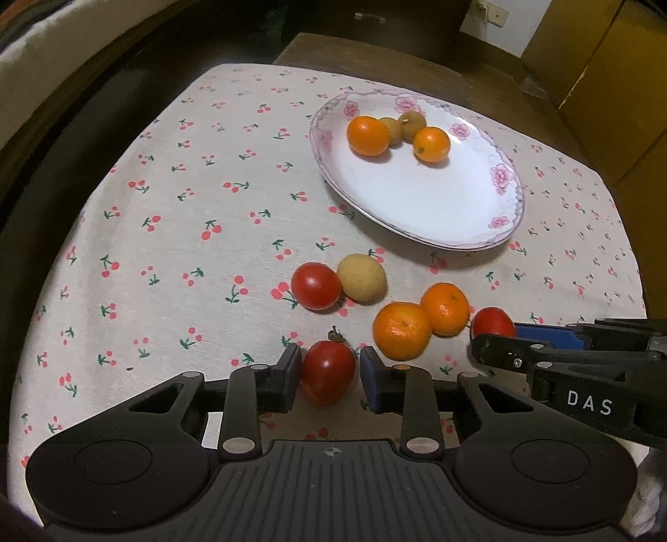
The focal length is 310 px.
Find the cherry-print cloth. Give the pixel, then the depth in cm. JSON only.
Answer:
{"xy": [167, 217], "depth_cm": 19.7}

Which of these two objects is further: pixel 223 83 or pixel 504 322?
pixel 223 83

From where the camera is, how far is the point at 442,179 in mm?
254

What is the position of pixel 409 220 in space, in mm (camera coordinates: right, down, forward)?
(57, -46, 223)

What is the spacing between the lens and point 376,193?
0.231 metres

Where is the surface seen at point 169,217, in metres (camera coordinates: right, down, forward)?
(-0.117, -0.046, 0.198)

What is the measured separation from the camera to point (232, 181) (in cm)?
22.1

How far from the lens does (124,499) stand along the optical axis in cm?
3.8

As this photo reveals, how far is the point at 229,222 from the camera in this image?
20.5cm

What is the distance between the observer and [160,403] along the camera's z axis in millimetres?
78

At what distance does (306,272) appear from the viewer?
175 millimetres

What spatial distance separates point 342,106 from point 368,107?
0.032 metres

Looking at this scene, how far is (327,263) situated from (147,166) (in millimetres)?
172

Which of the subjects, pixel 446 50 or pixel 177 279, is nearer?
pixel 177 279

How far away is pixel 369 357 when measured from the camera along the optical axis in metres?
0.132

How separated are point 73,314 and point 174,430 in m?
0.156

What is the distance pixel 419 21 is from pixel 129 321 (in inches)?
41.41

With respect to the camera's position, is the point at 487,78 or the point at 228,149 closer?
the point at 228,149
